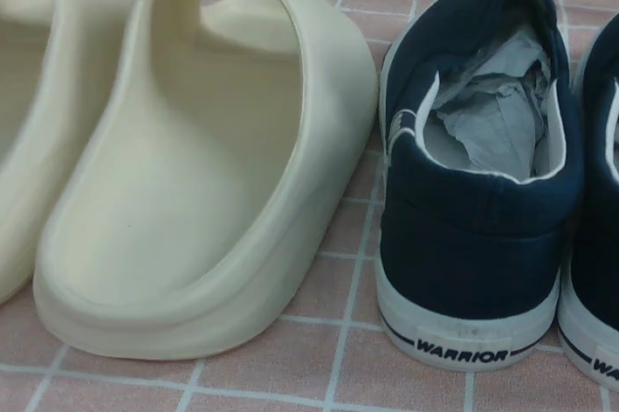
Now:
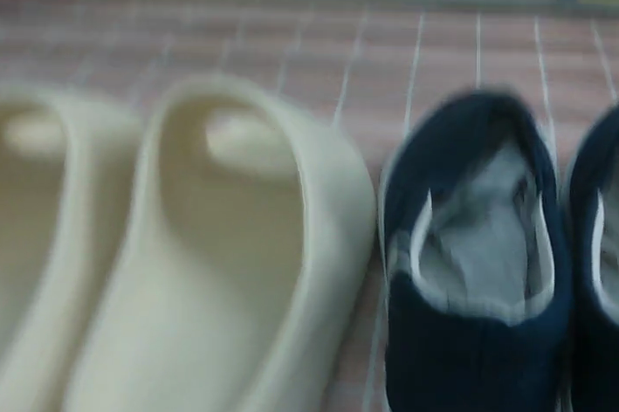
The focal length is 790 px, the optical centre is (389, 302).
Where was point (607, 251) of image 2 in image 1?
[618, 141]
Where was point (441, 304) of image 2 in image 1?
[445, 169]
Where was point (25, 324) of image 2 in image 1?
[2, 175]
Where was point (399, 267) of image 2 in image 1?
[402, 133]
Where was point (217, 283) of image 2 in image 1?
[207, 147]
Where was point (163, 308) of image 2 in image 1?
[149, 169]
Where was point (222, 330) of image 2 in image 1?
[210, 196]
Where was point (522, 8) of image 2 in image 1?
out of view
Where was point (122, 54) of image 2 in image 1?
out of view
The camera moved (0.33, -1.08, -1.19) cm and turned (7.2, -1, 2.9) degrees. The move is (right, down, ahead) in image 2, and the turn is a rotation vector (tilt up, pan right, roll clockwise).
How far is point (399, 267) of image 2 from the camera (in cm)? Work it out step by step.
In image 1: (402, 133)
Lens distortion: small
Without the rotation = (402, 133) rotated by (-7.2, 1, -2.9) degrees = (410, 234)
Disparity in y = 234 - 267 = -33 px
Pixels from centre = 234 - 302 = -68 px
Depth = (focal length · move down - pixels from centre · move ahead) / disparity = (790 · (-1.08) - (-68) · (-1.19)) / (-33) = (-853.2 - 80.92) / (-33) = -934.12 / (-33) = 28.3 cm
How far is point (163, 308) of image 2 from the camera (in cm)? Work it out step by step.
In image 1: (149, 169)
Lens distortion: small
Without the rotation = (149, 169) rotated by (-7.2, 1, -2.9) degrees = (163, 282)
Disparity in y = 282 - 308 = -26 px
Pixels from centre = 282 - 302 = -20 px
Depth = (focal length · move down - pixels from centre · move ahead) / disparity = (790 · (-1.08) - (-20) · (-1.19)) / (-26) = (-853.2 - 23.8) / (-26) = -877 / (-26) = 33.7 cm
